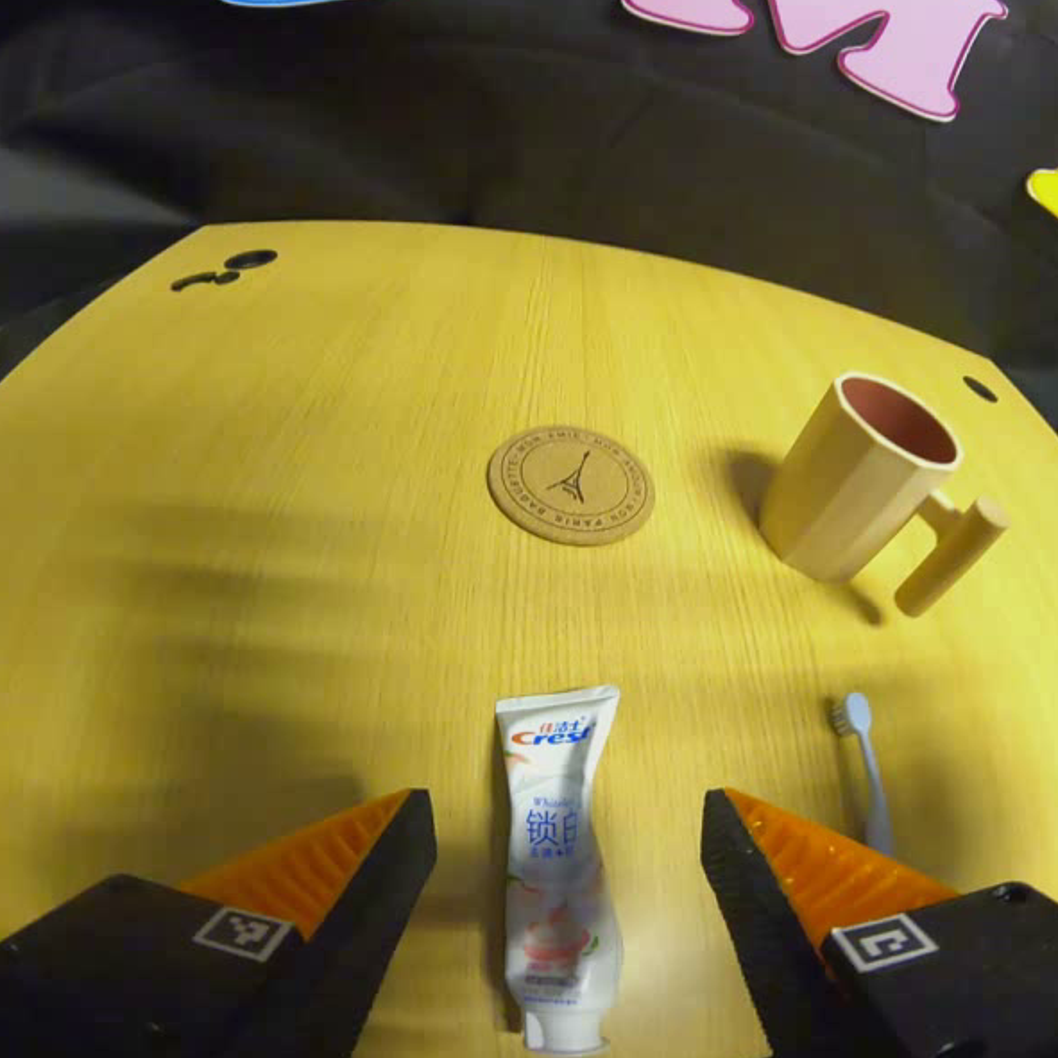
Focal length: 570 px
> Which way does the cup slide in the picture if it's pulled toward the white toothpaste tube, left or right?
Left.
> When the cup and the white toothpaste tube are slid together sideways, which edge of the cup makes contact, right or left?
Left.
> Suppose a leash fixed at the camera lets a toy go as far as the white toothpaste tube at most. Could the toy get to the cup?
No.
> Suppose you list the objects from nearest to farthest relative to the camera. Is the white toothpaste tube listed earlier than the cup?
Yes.
